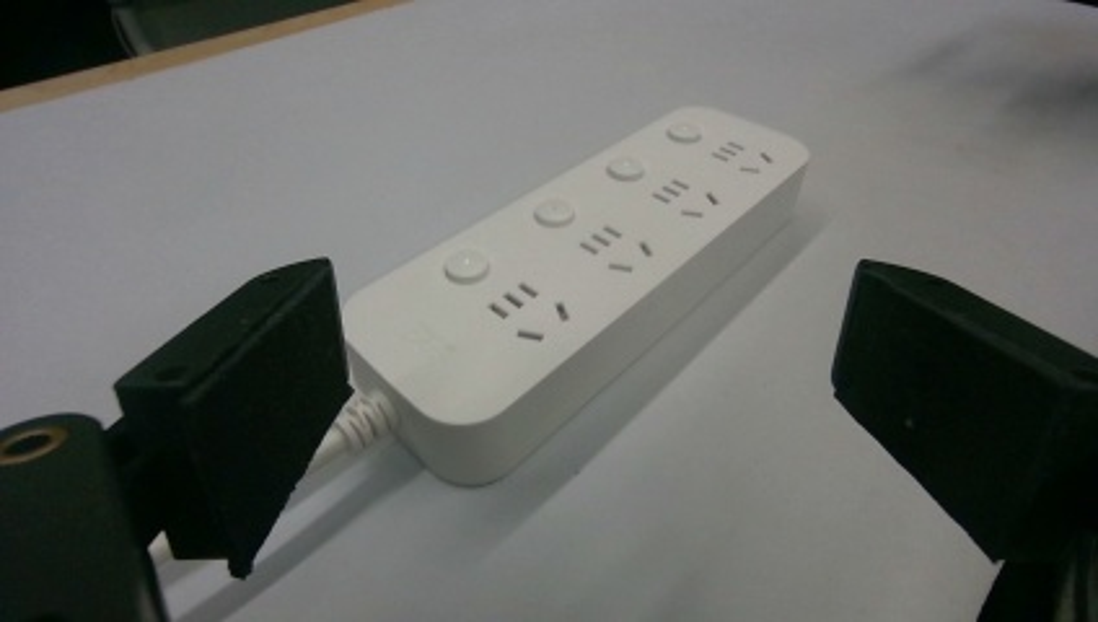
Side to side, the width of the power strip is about 3 in.
